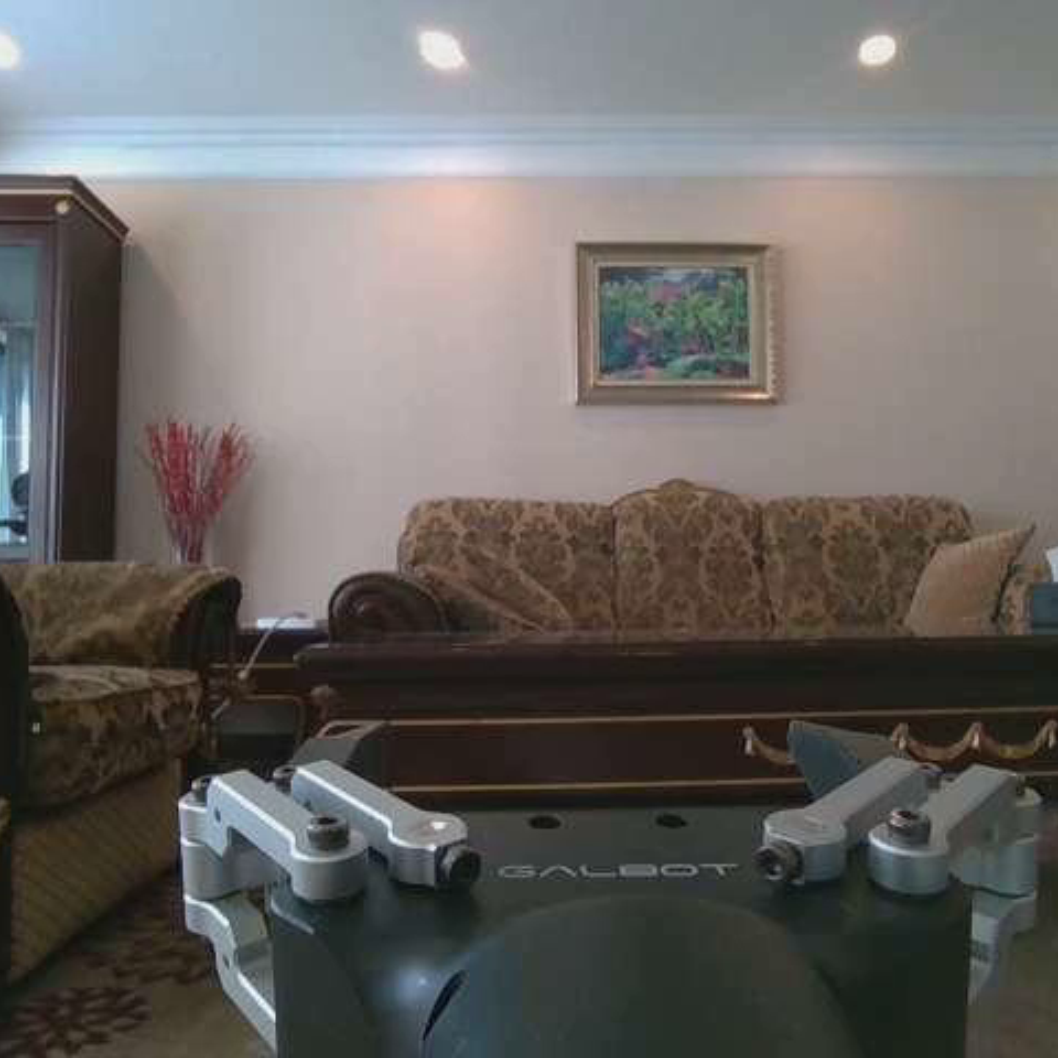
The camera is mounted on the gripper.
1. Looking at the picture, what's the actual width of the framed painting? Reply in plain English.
The estimated width of the framed painting is 0.77 meters.
